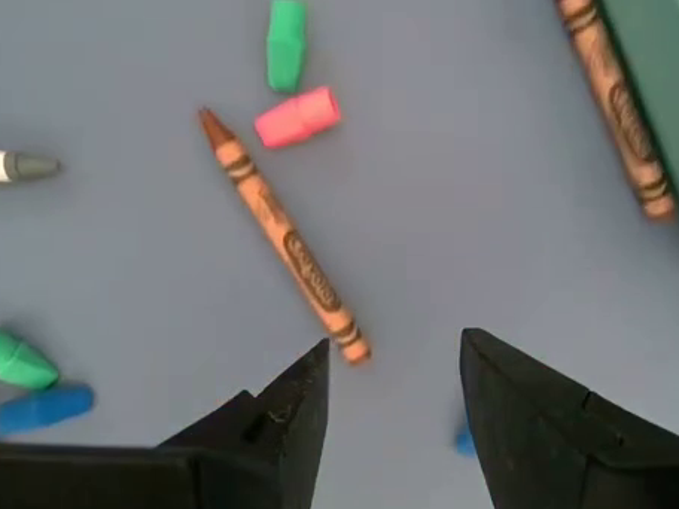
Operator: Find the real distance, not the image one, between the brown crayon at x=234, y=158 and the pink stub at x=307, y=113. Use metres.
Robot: Roughly 0.025 metres in a straight line.
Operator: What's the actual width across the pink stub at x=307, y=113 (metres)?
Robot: Looks like 0.012 metres.
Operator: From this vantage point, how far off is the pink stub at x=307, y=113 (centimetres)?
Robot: I'd say 14.0 centimetres.
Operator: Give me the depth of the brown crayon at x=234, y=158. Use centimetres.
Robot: It's roughly 14.4 centimetres from the lens.
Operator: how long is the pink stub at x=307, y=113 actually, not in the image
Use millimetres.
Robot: Approximately 25 millimetres.
